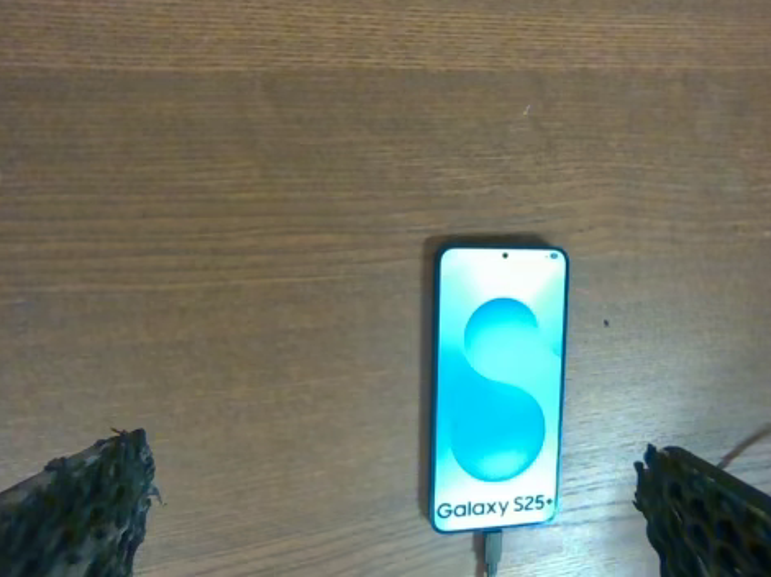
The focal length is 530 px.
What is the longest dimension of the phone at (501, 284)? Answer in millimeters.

156mm

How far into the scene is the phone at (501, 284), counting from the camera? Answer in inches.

11.4in

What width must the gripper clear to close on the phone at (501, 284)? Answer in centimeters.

7.4cm

